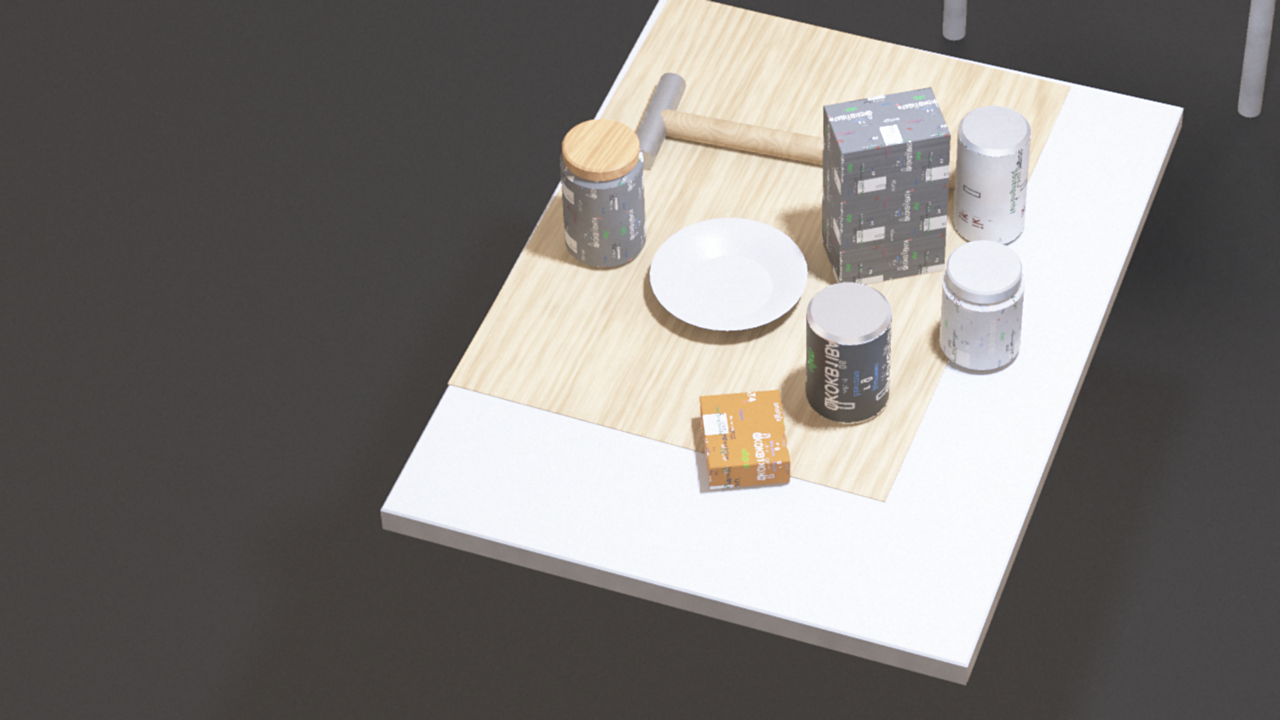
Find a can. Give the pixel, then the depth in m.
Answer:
[991, 174], 3.224 m

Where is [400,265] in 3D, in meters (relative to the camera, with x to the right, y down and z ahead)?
(-0.281, -0.111, 4.201)

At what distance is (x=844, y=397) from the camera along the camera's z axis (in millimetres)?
3121

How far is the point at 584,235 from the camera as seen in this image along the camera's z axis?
3.259 meters

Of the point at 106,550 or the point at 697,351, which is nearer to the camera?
the point at 697,351

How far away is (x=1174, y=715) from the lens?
12.199ft

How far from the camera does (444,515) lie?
10.151 ft

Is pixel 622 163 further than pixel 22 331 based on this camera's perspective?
No

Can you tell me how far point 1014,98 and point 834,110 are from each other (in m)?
0.317

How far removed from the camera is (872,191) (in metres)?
3.181

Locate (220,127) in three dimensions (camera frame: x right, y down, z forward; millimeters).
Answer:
(-513, -284, 4372)

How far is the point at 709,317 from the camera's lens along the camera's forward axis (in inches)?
127.32

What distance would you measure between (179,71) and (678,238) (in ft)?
4.365

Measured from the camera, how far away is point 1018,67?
440.4 cm

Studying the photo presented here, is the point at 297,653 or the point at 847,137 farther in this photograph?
the point at 297,653

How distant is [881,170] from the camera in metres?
3.164

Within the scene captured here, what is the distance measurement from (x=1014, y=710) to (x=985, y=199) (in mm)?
706

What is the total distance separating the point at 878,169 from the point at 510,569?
0.891 meters
